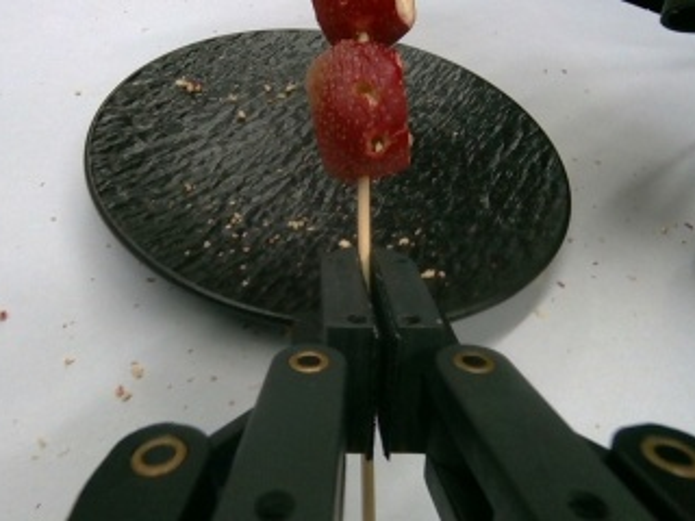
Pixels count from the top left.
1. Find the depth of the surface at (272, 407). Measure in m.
0.060 metres.
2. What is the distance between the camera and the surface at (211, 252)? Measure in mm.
163 millimetres.
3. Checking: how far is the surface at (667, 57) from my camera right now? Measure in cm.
37.8 centimetres.
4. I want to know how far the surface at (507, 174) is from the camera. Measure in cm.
22.1 centimetres.
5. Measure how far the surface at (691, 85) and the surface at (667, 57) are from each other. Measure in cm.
4.3 centimetres.
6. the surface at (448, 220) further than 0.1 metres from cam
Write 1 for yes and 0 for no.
1
